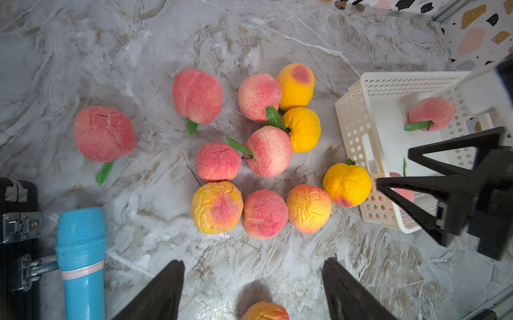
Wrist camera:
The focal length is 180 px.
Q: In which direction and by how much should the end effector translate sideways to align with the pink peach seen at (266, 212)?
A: right by 1.7 centimetres
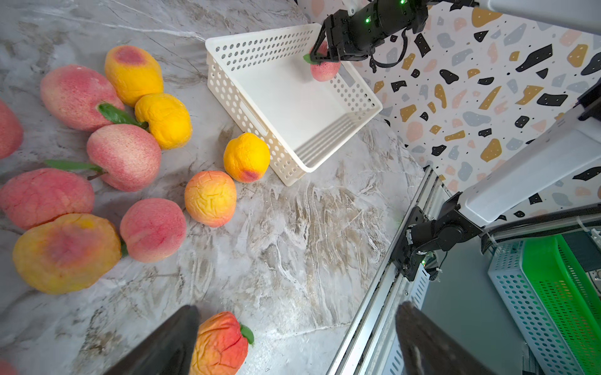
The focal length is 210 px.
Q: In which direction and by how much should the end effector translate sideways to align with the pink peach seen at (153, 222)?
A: left by 15.0 centimetres
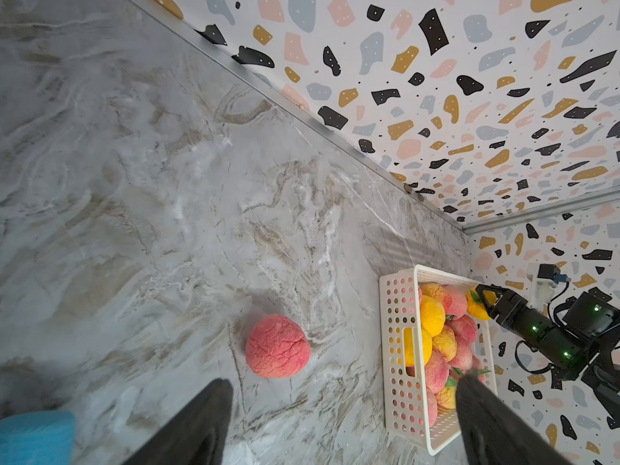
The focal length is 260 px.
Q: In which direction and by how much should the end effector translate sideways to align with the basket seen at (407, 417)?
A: right by 9.1 centimetres
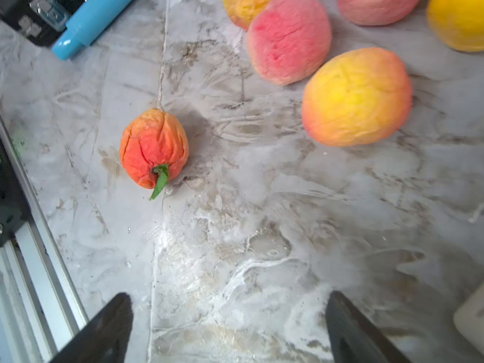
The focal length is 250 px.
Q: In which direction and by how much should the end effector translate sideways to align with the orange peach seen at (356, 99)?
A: right by 8.1 centimetres
